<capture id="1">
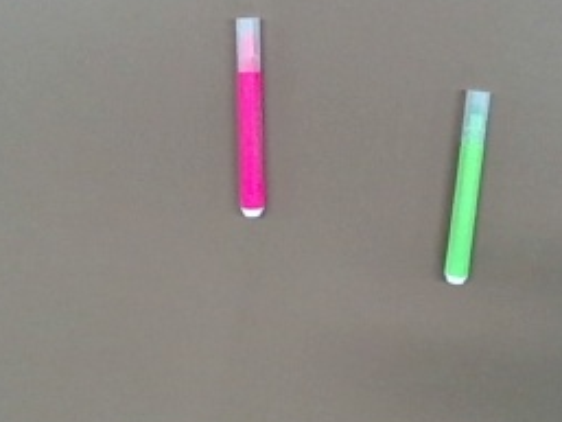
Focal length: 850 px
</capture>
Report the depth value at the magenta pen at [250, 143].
55.9 centimetres.
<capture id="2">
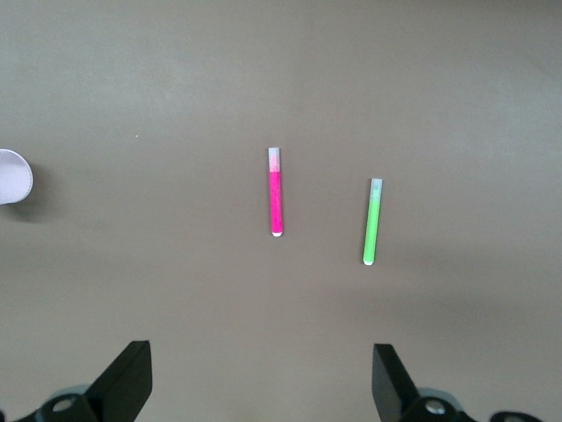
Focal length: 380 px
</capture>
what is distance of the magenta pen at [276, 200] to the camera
56.0 centimetres.
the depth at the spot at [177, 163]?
56.7 centimetres.
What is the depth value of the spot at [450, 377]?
60.3 centimetres.
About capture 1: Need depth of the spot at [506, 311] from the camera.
59.2 centimetres.
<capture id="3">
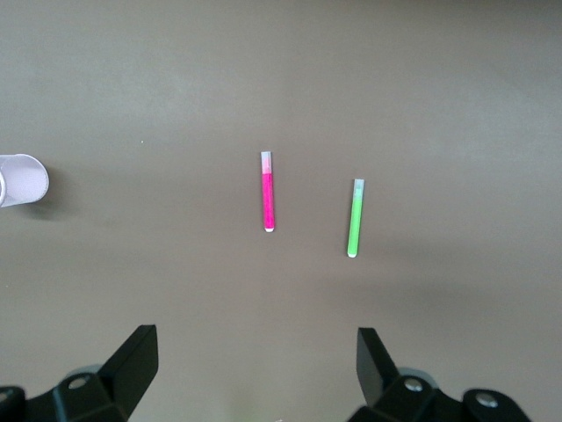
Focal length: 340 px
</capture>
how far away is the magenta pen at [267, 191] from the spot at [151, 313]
30.4 centimetres.
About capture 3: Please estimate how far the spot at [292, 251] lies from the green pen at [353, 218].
11.8 centimetres.
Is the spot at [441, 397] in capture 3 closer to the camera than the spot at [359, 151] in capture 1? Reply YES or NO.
YES.
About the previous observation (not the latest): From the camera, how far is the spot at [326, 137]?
55.0 centimetres.
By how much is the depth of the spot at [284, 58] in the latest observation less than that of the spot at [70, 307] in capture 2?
8.4 centimetres.
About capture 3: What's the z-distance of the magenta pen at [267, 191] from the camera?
55.6 centimetres.
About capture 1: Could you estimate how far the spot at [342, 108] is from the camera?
56.2 centimetres.
